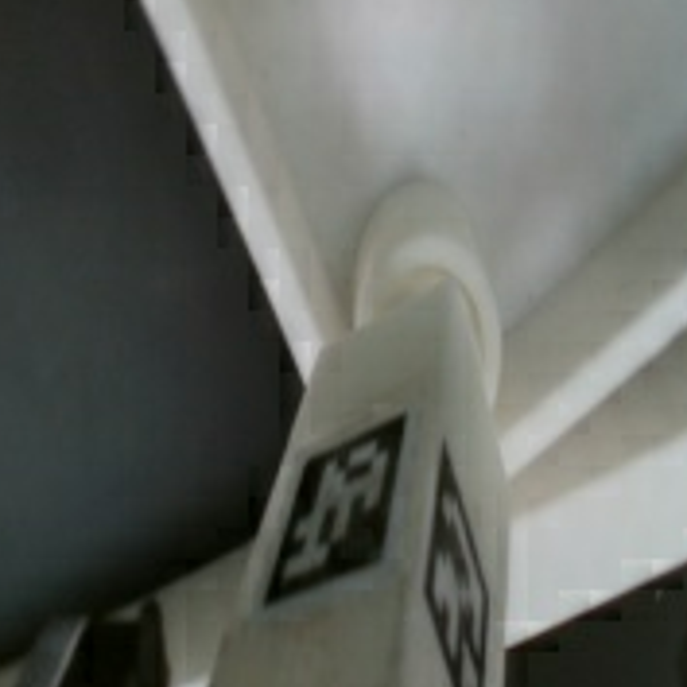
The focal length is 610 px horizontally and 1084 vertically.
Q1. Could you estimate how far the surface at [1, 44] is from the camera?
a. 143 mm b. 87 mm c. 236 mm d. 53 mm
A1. a.

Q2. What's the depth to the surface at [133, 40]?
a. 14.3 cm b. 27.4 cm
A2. a.

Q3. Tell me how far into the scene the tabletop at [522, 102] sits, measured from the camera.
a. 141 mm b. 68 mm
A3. a.

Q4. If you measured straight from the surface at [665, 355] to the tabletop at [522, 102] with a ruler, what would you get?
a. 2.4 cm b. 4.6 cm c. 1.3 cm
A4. b.

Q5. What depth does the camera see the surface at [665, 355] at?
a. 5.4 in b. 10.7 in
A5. a.

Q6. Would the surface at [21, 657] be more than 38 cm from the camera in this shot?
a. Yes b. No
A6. b.

